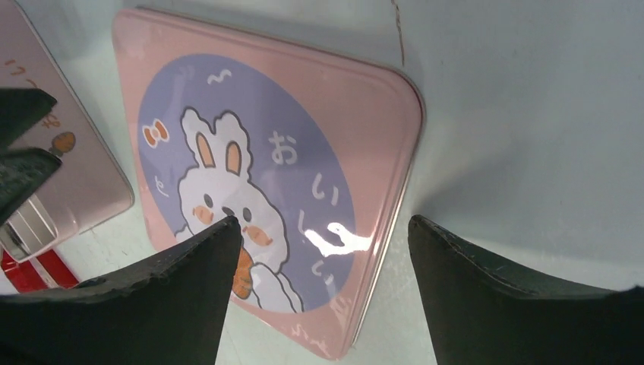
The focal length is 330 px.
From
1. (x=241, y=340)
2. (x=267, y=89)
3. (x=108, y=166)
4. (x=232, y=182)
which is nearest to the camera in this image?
(x=267, y=89)

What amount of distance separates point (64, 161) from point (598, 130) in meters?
0.305

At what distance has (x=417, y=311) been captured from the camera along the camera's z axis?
0.172 metres

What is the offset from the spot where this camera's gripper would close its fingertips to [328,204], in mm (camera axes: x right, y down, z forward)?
(2, -8, 11)

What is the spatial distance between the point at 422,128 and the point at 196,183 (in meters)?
0.145

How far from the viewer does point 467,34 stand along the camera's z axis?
111 millimetres

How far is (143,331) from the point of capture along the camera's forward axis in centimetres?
7.2

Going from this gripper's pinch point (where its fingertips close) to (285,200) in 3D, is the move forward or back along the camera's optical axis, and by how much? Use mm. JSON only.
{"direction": "forward", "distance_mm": 24}

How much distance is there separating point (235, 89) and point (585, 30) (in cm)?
13.8

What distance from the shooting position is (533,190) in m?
0.121

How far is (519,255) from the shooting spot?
0.133m

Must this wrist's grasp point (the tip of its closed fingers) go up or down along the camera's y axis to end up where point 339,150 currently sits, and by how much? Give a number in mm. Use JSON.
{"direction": "up", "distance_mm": 32}

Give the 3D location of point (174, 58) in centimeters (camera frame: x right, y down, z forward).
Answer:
(-8.0, -6.6, 17.2)

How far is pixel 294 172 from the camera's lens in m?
0.163

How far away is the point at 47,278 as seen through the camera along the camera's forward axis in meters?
0.523

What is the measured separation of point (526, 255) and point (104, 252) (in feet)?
1.293

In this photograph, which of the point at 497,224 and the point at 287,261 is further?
the point at 287,261

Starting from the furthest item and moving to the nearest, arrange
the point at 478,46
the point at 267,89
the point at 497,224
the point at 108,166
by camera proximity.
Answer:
the point at 108,166 > the point at 267,89 > the point at 497,224 > the point at 478,46

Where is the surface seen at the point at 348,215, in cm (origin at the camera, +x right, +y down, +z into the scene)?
(1.1, 1.5, 15.6)

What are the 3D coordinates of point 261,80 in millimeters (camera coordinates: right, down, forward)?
(-30, -48, 153)

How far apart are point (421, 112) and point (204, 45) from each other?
0.109 meters

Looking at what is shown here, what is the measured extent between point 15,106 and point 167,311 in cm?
20.2

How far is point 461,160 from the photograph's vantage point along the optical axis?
13.0cm

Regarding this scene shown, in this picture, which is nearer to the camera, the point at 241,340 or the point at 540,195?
the point at 540,195

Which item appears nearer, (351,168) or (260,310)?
(351,168)

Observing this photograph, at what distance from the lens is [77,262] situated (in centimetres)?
41.3

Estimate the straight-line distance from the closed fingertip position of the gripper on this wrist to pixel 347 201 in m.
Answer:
0.015
